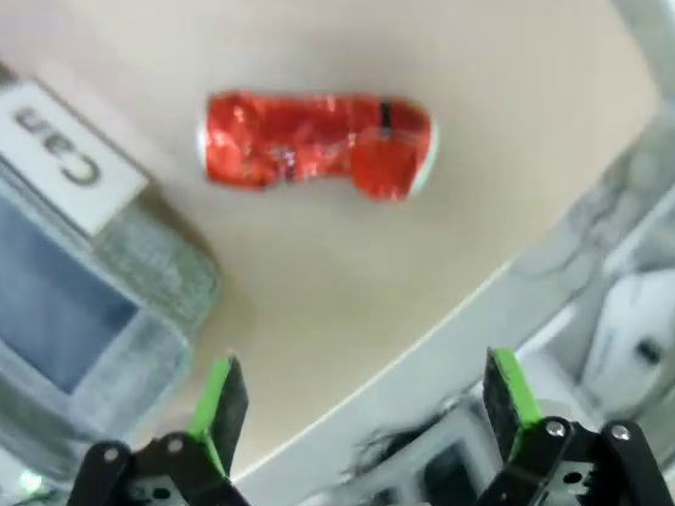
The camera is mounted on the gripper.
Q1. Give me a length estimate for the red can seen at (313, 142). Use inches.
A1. 4.8 in

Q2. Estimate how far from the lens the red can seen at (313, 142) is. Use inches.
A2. 8.9 in

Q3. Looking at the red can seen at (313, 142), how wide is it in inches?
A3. 1.8 in

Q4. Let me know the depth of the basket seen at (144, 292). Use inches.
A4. 8.2 in

